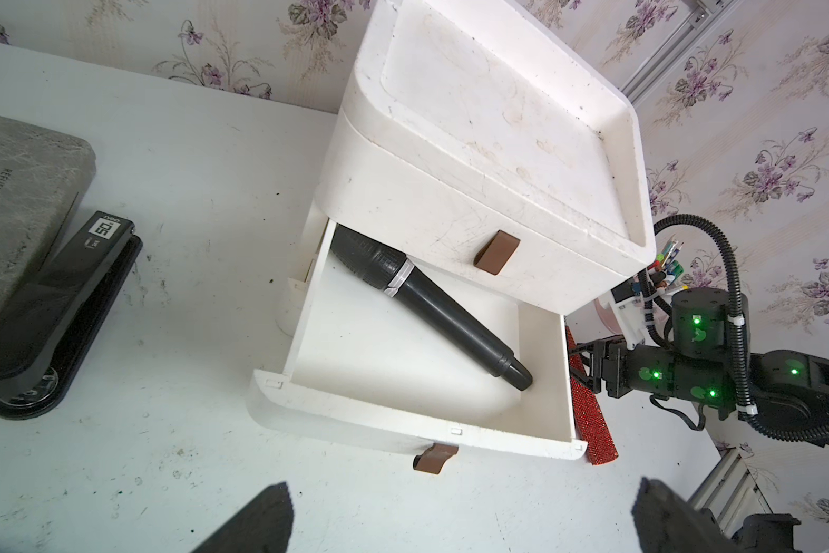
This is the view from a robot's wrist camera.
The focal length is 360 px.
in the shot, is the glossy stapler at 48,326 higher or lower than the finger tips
higher

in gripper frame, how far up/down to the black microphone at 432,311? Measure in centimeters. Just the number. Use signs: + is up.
-6.6

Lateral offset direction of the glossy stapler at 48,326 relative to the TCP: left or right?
left

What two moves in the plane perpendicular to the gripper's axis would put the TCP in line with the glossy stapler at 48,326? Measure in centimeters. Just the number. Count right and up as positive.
(-27.3, -3.1)

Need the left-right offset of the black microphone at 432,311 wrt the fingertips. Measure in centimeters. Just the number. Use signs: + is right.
-3.1

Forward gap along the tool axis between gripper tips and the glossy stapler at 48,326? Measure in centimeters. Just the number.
13.7

